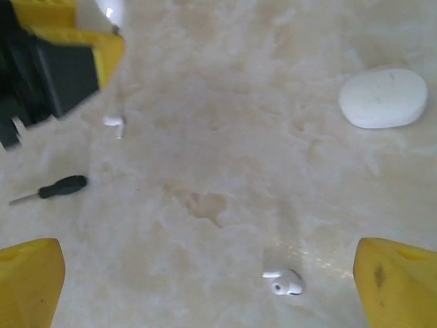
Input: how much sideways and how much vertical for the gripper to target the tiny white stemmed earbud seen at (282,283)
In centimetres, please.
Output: 5.4 centimetres to the right / 13.7 centimetres down.
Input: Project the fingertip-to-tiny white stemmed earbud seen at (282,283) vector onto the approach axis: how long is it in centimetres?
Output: 10.4 centimetres.
